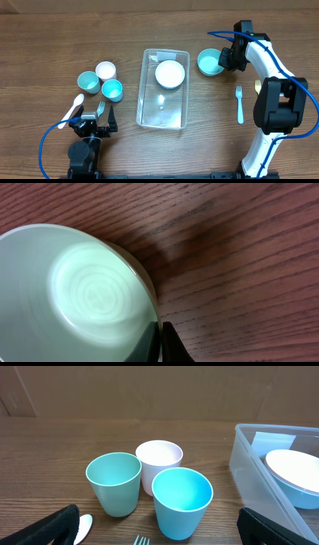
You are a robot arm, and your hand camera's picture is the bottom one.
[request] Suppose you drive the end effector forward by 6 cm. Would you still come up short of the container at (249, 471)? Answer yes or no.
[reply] yes
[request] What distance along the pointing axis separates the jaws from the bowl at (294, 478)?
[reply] 15.0 cm
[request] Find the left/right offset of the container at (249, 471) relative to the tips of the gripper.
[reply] 14.9 cm to the right
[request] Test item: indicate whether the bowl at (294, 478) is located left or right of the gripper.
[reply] right
